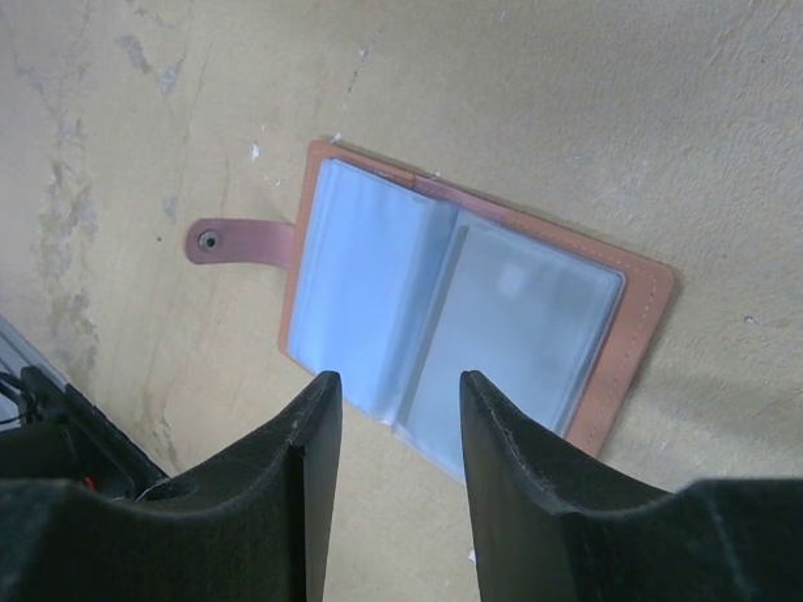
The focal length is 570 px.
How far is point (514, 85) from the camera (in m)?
0.191
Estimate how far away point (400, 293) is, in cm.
22.4
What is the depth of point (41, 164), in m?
0.435
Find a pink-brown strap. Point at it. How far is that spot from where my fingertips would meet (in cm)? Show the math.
Where the fingertips would meet: at (399, 382), depth ≈ 15.0 cm
Pink-brown strap: at (226, 241), depth ≈ 26.0 cm
Ahead = object depth − fingertip depth = 26.0 − 15.0 = 11.0 cm
Right of the fingertips ≈ -8.0 cm
Down from the fingertips ≈ -5.3 cm
Total distance = √(ahead² + right² + down²) = √(11.0² + (-8.0)² + (-5.3)²) = 14.6 cm
